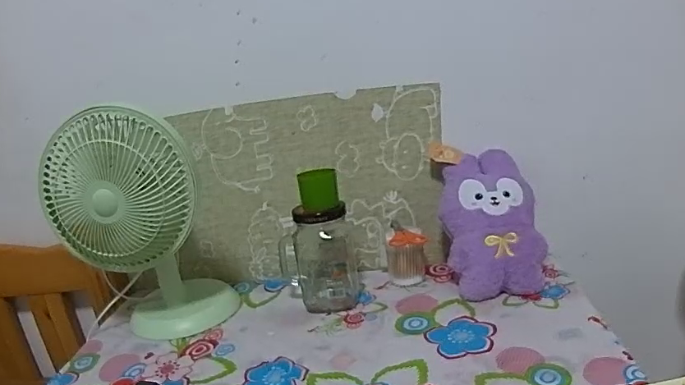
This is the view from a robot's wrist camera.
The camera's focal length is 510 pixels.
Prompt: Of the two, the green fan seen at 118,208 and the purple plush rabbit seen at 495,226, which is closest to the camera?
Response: Of the green fan seen at 118,208 and the purple plush rabbit seen at 495,226, the one in front from the camera's view is the green fan.

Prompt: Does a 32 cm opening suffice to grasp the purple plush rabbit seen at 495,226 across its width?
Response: Yes

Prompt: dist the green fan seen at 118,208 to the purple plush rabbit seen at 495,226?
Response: The purple plush rabbit seen at 495,226 lies at a distance from the green fan seen at 118,208 of about 48.5 cm.

